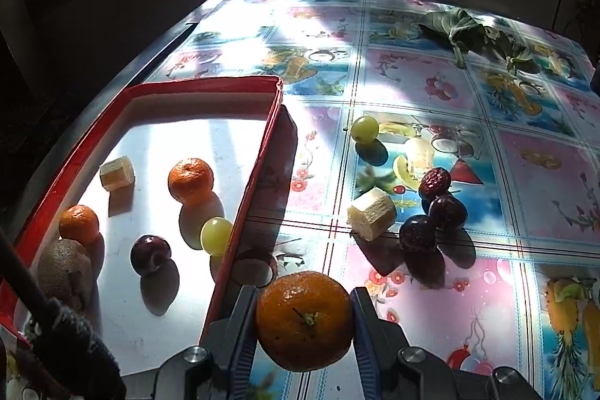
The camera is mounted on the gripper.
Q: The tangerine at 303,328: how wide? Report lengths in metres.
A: ~0.033 metres
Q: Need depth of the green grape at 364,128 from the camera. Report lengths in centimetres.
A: ~25.6 centimetres
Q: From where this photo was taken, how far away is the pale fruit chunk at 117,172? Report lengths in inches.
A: ~9.5 inches
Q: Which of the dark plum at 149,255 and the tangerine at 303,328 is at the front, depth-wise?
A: the tangerine
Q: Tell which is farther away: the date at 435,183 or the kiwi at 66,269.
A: the date
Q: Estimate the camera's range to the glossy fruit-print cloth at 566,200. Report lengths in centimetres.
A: ~21.9 centimetres
